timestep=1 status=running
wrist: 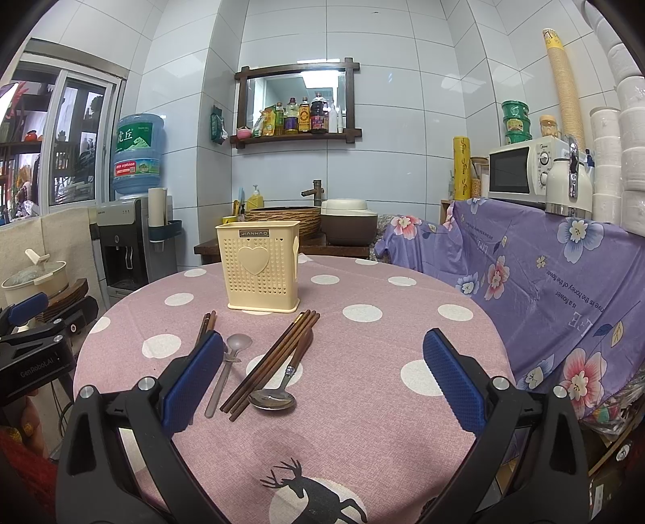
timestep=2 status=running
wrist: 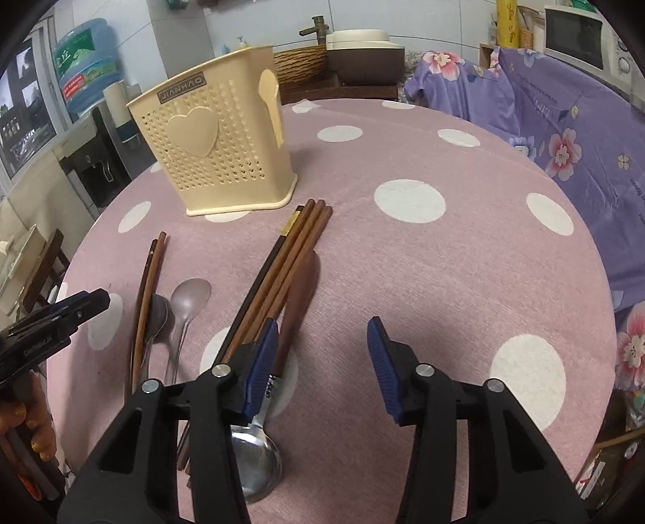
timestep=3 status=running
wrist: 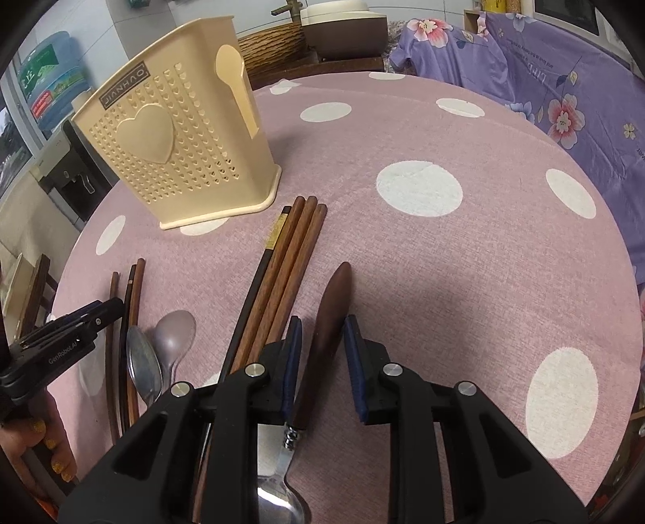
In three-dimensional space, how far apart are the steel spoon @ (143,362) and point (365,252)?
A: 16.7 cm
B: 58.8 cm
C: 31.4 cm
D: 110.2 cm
A: 16.7 cm

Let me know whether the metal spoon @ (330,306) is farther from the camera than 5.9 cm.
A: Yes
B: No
A: Yes

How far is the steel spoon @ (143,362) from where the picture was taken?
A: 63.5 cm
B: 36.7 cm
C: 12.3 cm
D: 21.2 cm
C: 12.3 cm

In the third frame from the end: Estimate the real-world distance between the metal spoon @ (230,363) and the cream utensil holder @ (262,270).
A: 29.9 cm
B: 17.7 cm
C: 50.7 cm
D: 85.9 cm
B: 17.7 cm

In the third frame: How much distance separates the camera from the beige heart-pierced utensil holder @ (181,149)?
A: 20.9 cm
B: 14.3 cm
B: 14.3 cm

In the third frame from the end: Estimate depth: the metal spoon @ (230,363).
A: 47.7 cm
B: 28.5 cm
B: 28.5 cm

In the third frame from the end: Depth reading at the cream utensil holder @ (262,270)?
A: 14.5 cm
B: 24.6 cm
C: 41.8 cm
C: 41.8 cm

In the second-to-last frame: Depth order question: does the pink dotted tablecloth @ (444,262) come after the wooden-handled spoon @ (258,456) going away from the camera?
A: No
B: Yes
B: Yes

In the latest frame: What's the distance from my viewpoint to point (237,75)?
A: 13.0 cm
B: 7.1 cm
A: 13.0 cm

